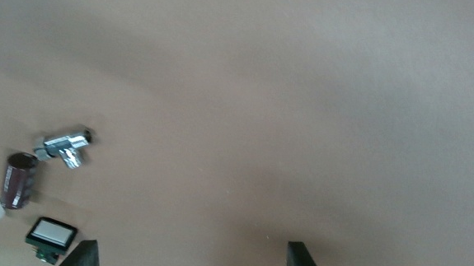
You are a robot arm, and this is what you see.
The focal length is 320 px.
How long do you think the brown cylinder is?
Answer:
roughly 65 mm
